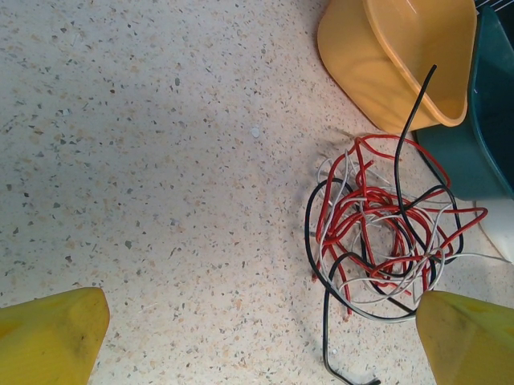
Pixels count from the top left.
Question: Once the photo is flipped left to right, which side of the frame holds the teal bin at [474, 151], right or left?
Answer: left

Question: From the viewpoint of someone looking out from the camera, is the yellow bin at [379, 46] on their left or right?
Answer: right

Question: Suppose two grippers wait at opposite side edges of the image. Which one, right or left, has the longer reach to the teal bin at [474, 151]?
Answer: left

